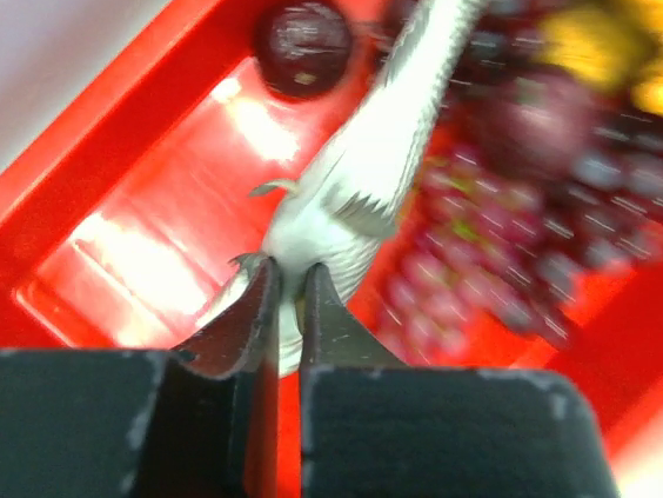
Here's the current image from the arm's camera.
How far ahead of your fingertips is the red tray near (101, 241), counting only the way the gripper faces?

6.9 centimetres.

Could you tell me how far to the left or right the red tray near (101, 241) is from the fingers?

11.5 centimetres left.

